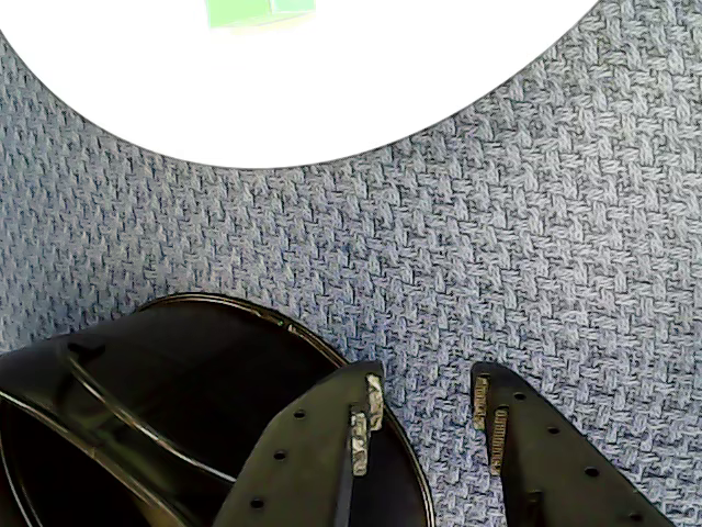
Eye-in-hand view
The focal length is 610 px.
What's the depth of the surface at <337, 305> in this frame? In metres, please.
0.19 m
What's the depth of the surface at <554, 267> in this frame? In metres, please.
0.16 m
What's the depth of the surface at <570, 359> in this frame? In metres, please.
0.17 m
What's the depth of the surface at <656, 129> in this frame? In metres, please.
0.14 m
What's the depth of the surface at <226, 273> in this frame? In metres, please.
0.21 m
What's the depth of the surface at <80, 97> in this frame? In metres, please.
0.18 m
